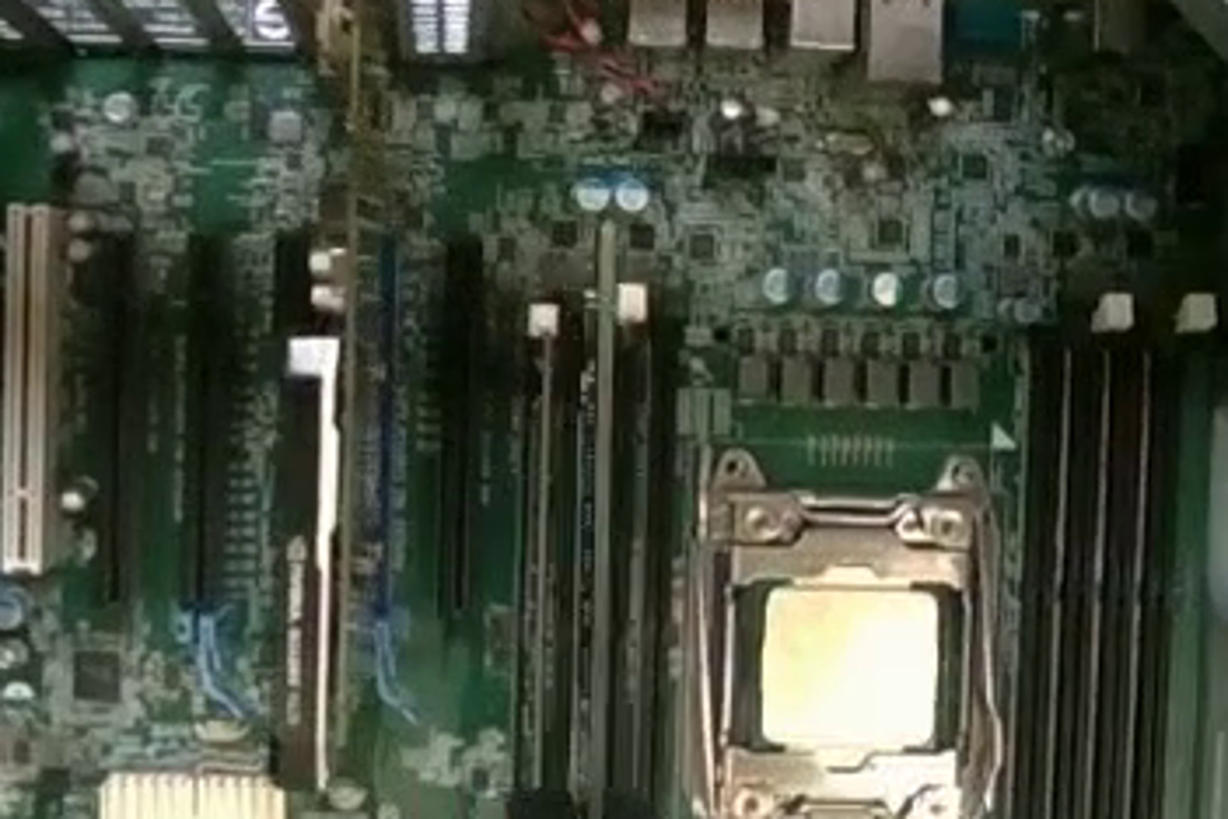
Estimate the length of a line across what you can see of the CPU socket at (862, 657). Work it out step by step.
Actual span ~ 7.4 cm
Opposite edges: (694, 655), (991, 660)
Span in pixels = sqrt((991 - 694)**2 + (660 - 655)**2) = 297 px
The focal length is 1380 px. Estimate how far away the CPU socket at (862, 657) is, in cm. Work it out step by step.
Distance from the camera = focal length * actual span / span in pixels = 1380 * 7.4 / 297 = 34.4 cm
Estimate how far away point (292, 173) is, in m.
0.33
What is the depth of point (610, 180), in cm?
33.5
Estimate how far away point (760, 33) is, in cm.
31.9
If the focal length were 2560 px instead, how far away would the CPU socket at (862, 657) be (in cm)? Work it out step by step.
Distance from the camera = focal length * actual span / span in pixels = 2560 * 7.4 / 297 = 63.8 cm
